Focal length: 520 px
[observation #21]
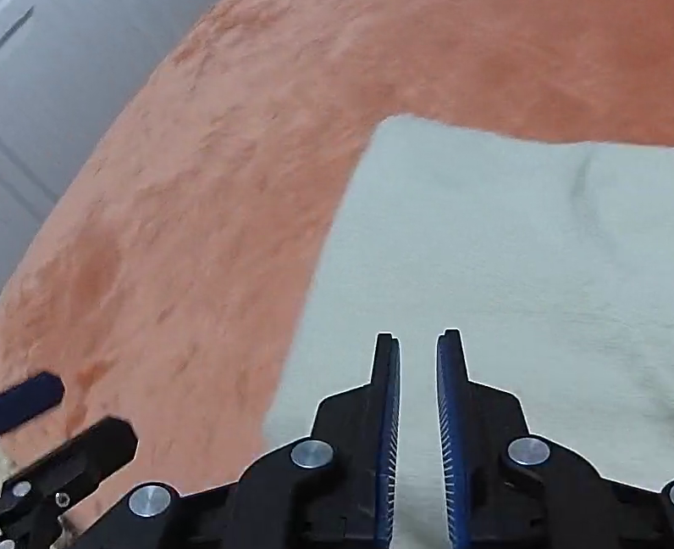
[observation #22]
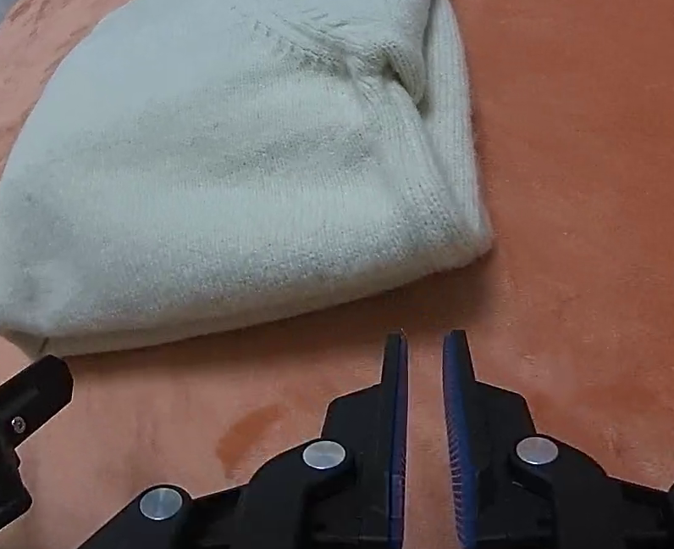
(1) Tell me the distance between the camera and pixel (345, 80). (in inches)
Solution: 7.1 inches
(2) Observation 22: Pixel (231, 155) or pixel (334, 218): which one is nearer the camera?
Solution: pixel (334, 218)
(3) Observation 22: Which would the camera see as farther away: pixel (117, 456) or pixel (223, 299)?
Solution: pixel (117, 456)
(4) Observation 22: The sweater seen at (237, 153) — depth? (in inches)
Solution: 7.4 inches
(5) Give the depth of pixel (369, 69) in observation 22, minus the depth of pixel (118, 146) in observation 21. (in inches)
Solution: -19.4 inches
